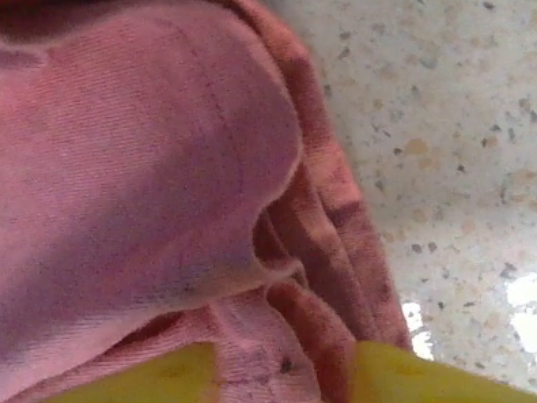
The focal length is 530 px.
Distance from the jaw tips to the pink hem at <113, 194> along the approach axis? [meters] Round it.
0.03
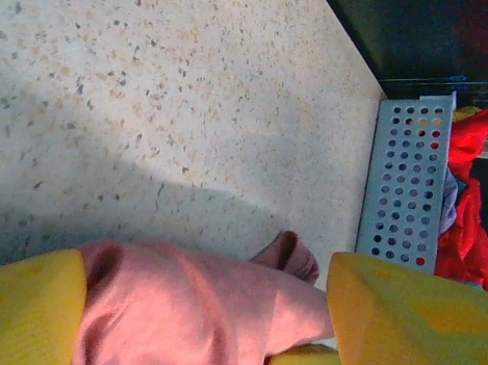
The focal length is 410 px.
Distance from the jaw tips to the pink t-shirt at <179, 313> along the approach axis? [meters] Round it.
0.02
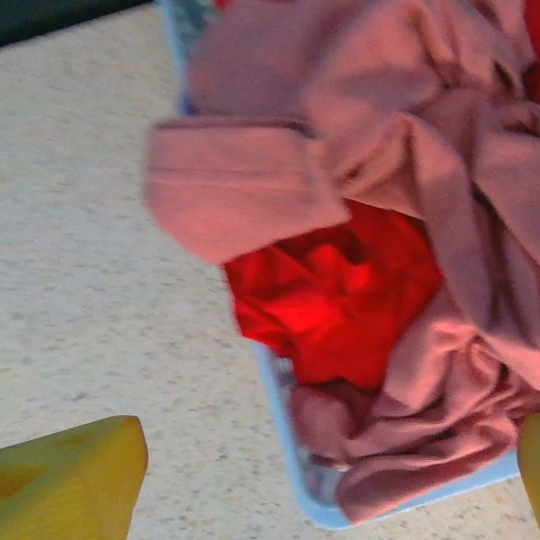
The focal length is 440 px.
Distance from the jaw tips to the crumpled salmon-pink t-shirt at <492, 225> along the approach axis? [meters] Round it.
0.09
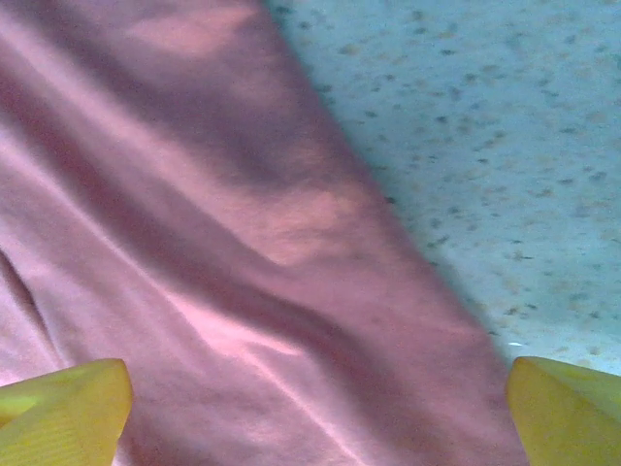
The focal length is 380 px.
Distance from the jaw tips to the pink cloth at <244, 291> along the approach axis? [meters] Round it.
0.04
